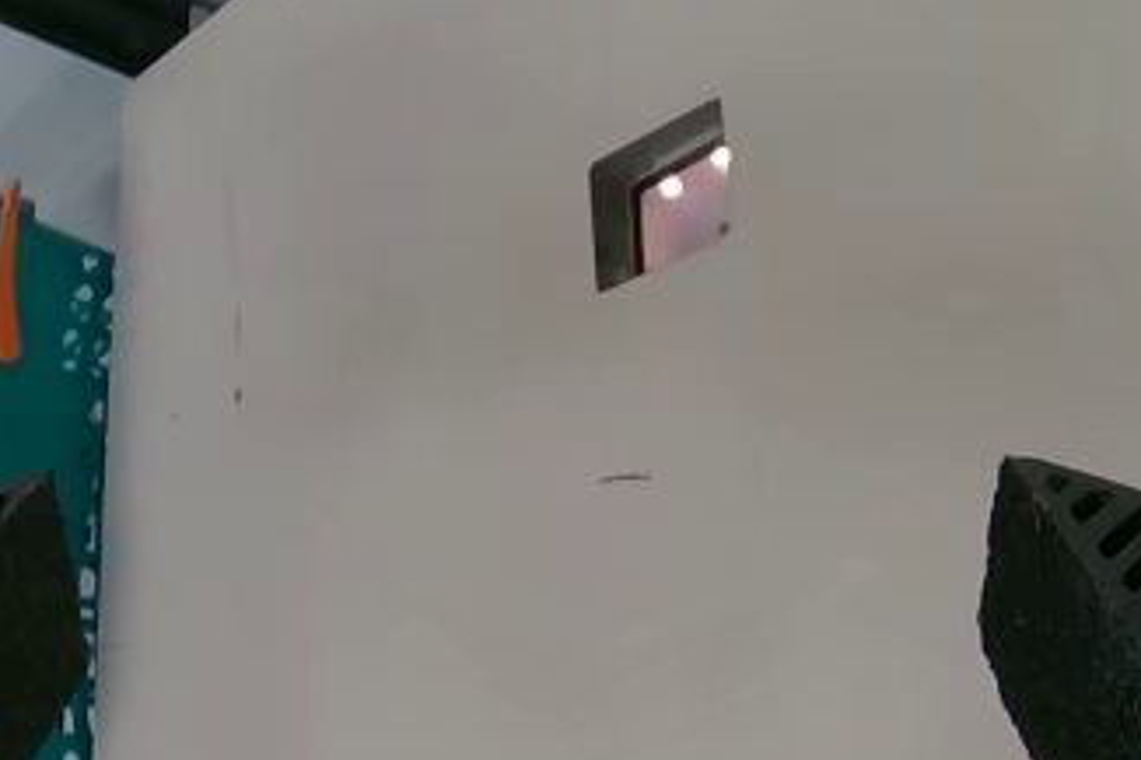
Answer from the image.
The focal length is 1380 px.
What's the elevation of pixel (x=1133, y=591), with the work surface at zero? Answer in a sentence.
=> It's 24.4 cm up.
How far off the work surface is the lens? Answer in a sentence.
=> The camera is at 33.7 cm.
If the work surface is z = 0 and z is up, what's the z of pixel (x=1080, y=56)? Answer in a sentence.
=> Its height is 0.0 cm.
